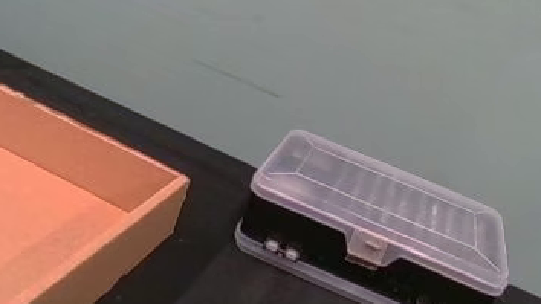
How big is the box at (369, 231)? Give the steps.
True size ~ 15.4 cm
Endpoints: (252, 182), (504, 288)
Size in the image = sqrt((504 - 252)**2 + (288 - 182)**2) = 273 px
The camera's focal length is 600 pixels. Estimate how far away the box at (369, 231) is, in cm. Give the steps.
Distance = focal length * true size / size in the image = 600 * 15.4 / 273 = 33.8 cm
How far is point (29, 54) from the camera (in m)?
0.813
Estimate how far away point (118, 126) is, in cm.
44.3
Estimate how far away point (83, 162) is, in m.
0.361
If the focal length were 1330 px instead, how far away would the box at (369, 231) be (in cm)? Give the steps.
Distance = focal length * true size / size in the image = 1330 * 15.4 / 273 = 75.0 cm
